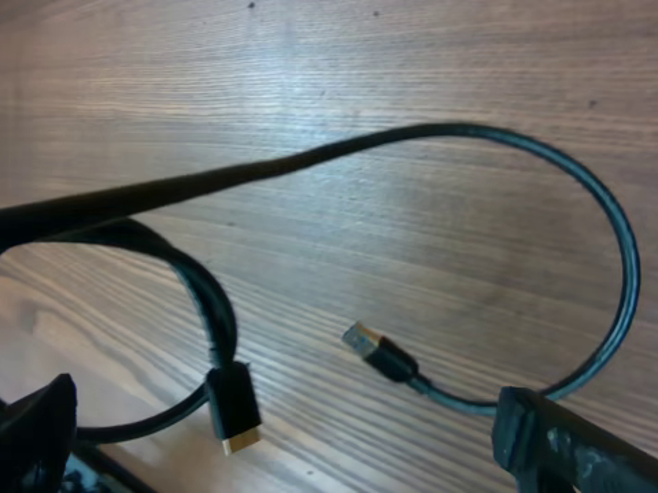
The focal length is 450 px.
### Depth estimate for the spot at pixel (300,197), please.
0.321 meters

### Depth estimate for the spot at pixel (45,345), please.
0.504 meters

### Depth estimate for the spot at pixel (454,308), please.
0.272 meters

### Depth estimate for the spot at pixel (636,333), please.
0.231 meters

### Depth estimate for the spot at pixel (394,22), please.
0.283 meters

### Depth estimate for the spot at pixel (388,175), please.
0.288 meters

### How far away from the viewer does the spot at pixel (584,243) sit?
0.240 meters

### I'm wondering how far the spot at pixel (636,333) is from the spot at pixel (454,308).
0.088 meters

